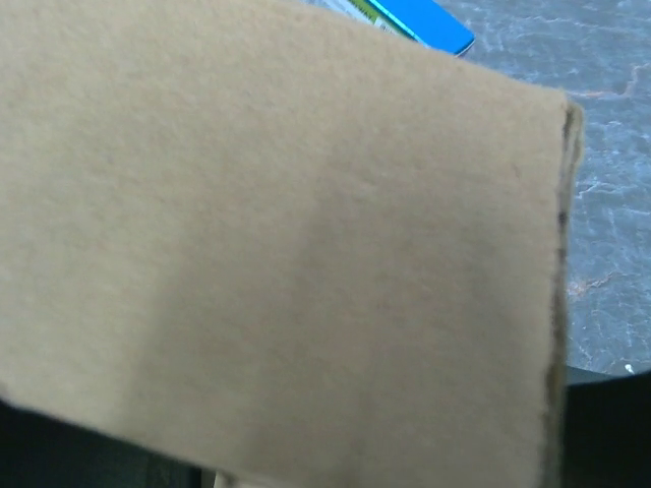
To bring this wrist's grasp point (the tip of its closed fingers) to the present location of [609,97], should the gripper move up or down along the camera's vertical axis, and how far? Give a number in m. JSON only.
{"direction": "up", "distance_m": 0.144}

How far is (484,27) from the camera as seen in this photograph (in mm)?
339

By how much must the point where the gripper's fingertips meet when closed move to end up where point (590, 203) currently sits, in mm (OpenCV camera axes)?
(198, -48, 139)

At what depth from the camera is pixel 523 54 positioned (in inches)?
13.18

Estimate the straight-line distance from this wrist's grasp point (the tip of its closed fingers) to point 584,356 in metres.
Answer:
0.197

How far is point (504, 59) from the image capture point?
329 millimetres

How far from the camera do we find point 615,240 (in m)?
0.281

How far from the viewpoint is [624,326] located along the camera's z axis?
0.257m

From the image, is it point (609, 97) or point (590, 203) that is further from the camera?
point (609, 97)

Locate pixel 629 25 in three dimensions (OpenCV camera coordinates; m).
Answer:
(0.289, -0.207, 0.373)

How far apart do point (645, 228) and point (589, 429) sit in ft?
1.055

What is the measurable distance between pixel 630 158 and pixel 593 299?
0.134 meters

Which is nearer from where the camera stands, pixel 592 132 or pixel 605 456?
pixel 605 456

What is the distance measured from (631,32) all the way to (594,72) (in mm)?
79

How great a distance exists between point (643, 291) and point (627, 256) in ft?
0.083

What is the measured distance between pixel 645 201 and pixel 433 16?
0.211 m

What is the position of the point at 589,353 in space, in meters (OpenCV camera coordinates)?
(0.166, 0.068, 0.246)

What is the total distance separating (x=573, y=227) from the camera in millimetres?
279

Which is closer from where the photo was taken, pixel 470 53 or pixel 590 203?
pixel 590 203

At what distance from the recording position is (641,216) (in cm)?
29.3

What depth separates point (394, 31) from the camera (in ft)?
0.847

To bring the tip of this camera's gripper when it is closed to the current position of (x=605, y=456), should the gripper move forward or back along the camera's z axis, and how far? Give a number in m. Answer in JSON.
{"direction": "back", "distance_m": 0.106}

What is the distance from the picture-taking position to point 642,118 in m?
0.331

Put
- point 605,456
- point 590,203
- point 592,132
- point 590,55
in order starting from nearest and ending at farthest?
point 605,456
point 590,203
point 592,132
point 590,55

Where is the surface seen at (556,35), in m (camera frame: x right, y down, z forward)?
(0.209, -0.188, 0.352)

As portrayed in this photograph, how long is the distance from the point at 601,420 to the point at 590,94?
1.239 feet

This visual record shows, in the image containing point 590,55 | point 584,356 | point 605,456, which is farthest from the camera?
point 590,55
